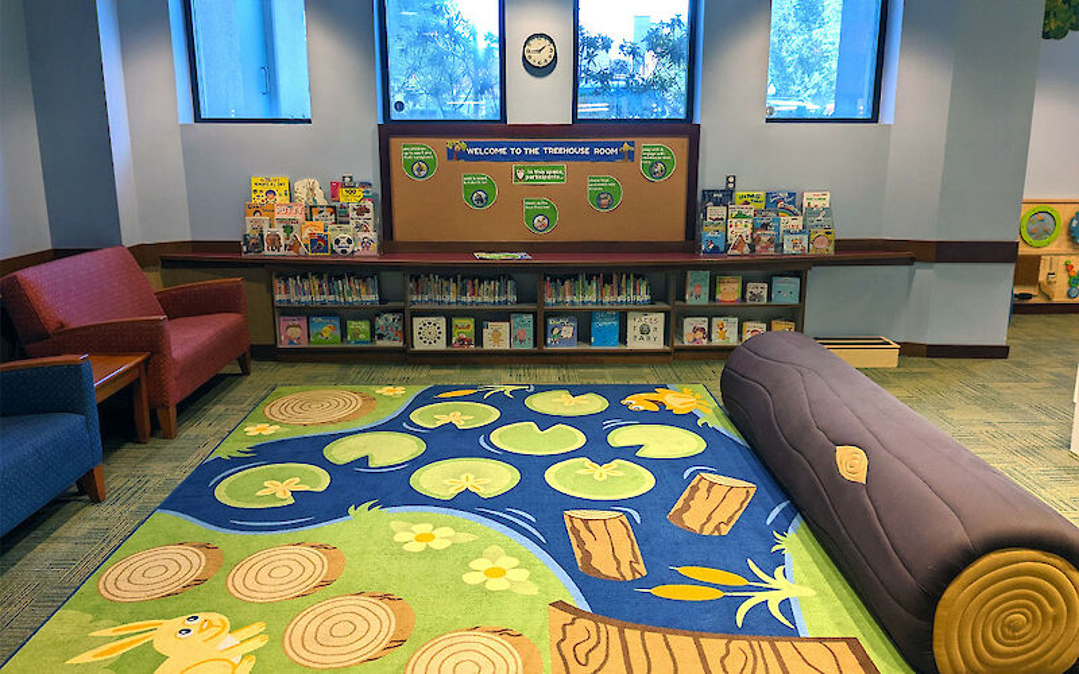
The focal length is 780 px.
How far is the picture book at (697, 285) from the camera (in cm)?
592.6
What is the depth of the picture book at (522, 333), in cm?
591.4
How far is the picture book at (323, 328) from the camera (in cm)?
593.8
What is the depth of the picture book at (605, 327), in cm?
591.0
